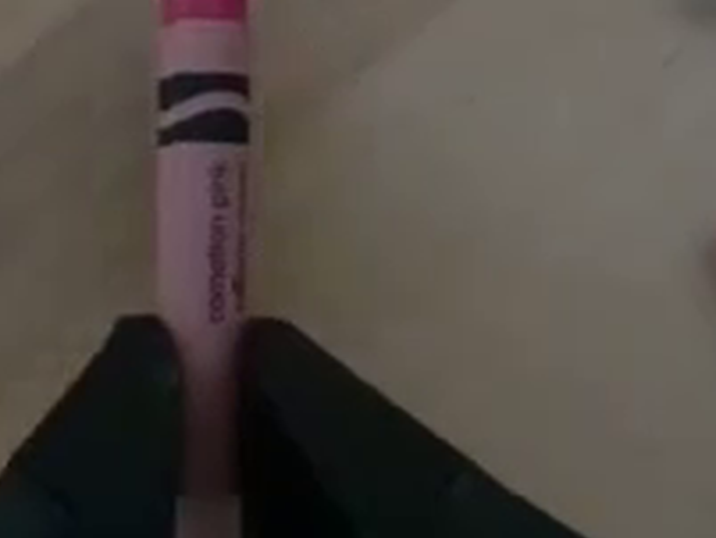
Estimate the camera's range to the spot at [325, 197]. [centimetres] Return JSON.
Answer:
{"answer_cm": 11.7}
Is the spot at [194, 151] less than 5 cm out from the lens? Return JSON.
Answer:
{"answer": false}
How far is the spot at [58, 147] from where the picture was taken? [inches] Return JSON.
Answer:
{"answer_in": 4.5}
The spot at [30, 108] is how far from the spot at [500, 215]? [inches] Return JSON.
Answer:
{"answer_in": 1.9}
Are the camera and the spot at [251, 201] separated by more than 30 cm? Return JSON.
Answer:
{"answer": false}
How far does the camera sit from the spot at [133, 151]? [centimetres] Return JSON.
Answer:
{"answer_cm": 11.4}
